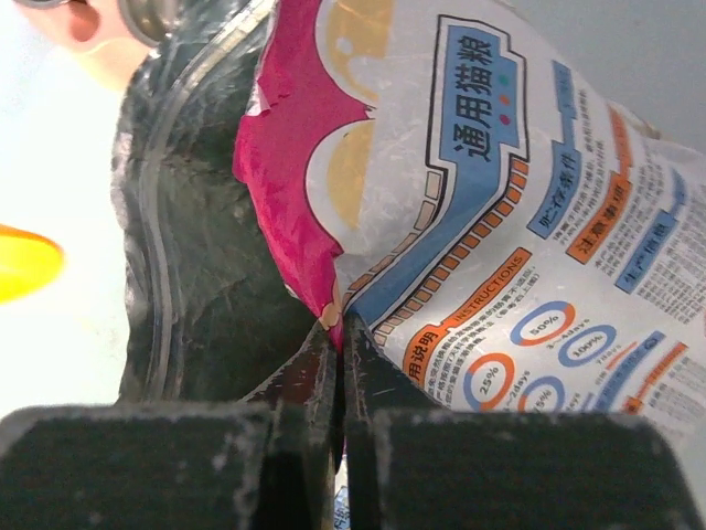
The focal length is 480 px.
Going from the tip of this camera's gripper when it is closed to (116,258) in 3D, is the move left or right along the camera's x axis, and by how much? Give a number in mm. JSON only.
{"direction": "left", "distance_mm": 230}

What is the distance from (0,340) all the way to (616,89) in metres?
0.631

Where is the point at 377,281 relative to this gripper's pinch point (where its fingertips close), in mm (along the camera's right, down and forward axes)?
(11, -14, -16)

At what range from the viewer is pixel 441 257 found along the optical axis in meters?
0.140

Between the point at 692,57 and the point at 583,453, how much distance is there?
43.5 centimetres

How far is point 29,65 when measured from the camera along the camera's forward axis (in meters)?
0.495

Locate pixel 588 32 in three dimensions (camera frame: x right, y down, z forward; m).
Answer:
(0.184, -0.182, 0.373)

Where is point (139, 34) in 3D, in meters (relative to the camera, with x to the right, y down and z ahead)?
(-0.186, -0.201, 0.406)

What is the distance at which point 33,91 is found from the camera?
0.493 m

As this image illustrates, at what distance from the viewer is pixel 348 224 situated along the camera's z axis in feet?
0.408

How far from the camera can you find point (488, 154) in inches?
5.41

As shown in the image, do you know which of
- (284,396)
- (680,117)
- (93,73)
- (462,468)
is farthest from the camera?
(93,73)

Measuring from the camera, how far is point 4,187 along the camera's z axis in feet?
1.633

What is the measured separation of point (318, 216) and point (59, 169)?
47.3 cm

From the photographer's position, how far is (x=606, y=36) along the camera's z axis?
14.56 inches

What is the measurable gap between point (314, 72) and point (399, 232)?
0.049 m

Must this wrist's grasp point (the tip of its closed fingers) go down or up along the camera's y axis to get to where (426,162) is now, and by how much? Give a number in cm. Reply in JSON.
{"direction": "up", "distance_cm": 4.6}

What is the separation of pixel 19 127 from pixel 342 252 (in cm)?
53.3

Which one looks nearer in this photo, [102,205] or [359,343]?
[359,343]

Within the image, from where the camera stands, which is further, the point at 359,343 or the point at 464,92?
the point at 464,92

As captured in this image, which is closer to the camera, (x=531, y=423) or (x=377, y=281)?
(x=531, y=423)

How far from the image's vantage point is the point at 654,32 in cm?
36.3

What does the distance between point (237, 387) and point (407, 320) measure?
0.233 feet

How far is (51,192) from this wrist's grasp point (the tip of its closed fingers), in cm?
46.6

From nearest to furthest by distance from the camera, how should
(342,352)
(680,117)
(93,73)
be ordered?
(342,352) → (680,117) → (93,73)

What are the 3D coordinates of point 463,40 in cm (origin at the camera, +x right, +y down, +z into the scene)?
(3.3, -6.6, 14.0)

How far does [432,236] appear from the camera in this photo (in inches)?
5.34
